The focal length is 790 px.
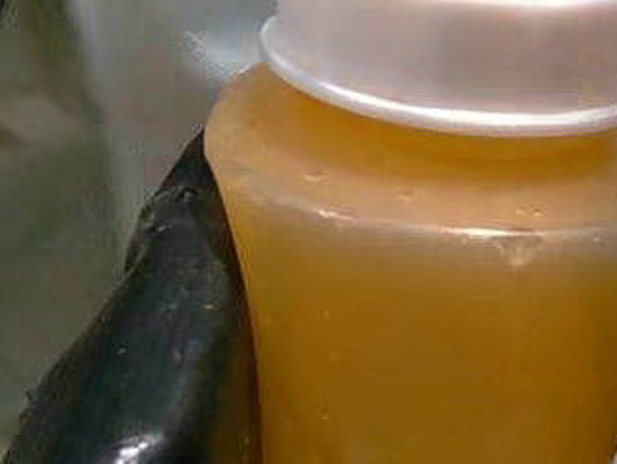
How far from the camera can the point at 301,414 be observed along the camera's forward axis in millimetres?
70

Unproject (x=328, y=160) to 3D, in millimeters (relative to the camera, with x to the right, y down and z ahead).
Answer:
(2, -6, 62)

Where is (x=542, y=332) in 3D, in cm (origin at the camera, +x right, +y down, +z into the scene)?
(1.8, 0.8, 6.0)

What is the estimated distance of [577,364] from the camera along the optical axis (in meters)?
0.06

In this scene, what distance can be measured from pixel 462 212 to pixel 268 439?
0.03 metres

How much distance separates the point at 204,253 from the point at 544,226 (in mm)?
27

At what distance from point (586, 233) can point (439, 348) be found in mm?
14

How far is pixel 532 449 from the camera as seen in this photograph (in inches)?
2.69

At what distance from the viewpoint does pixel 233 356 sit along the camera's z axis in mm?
63

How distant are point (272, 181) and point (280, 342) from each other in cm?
1.4

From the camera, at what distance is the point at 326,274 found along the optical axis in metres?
0.06

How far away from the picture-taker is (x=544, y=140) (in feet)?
0.20

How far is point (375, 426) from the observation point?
0.07m

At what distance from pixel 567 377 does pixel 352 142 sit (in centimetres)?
2.6

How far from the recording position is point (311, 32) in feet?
0.21

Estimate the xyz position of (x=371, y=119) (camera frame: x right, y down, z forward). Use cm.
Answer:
(0.5, -0.9, 6.2)

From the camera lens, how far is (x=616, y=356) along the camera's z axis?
0.07 metres
